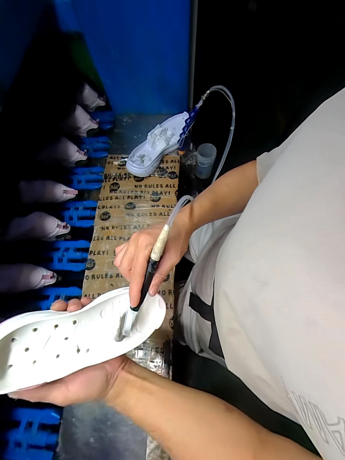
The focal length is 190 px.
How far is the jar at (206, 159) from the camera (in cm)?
74.6
